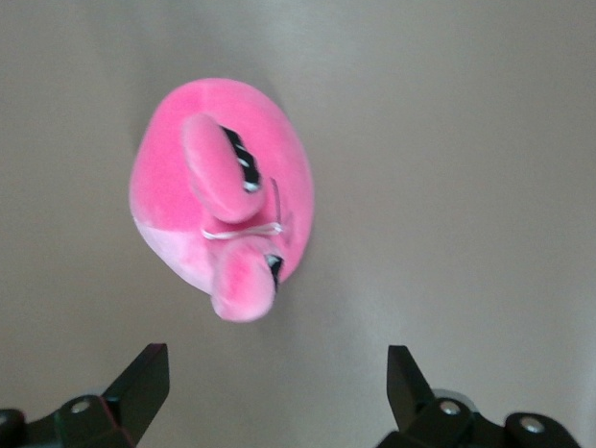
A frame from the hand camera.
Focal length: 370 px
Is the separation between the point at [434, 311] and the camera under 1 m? yes
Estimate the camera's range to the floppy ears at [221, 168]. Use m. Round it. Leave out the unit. 0.20
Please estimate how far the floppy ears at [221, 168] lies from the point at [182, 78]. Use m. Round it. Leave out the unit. 0.21
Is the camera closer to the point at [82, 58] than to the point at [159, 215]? no
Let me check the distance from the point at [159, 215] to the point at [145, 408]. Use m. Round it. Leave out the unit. 0.14
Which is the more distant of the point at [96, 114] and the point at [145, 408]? point at [96, 114]
